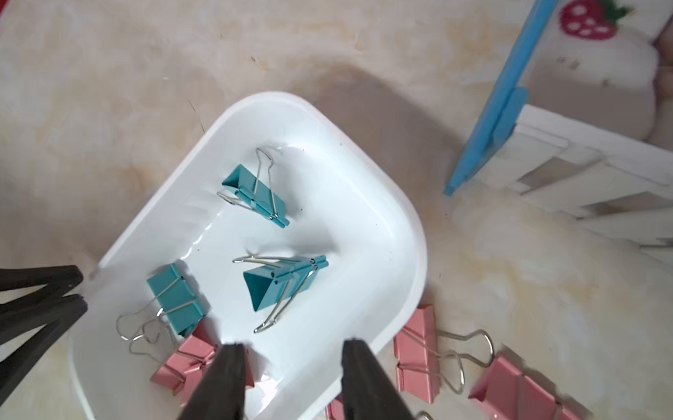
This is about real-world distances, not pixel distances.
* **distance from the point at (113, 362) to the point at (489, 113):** 296 mm
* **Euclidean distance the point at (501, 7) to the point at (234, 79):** 223 mm
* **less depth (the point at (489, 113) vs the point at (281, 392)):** the point at (489, 113)
